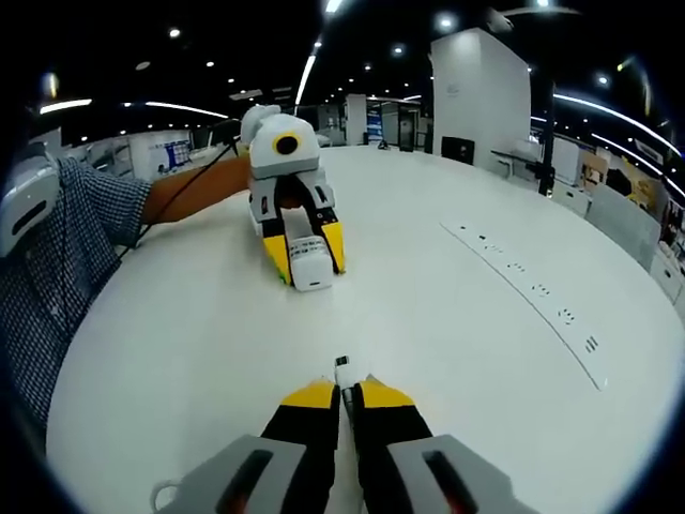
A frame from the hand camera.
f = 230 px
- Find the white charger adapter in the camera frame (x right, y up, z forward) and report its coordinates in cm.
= (-2.9, 1.0, 19.1)
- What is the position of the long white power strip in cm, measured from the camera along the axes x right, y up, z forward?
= (21.2, 0.3, 22.0)
